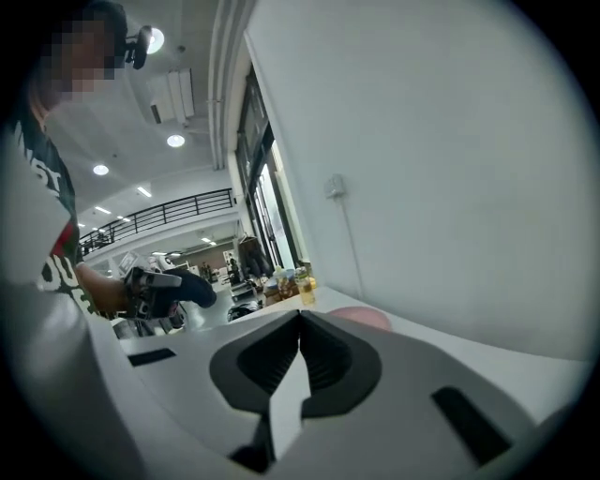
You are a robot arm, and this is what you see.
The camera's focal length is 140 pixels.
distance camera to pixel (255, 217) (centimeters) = 352
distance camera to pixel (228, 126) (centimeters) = 296
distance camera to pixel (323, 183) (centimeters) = 60
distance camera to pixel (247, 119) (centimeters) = 253
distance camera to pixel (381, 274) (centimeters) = 50
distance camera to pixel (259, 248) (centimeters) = 327
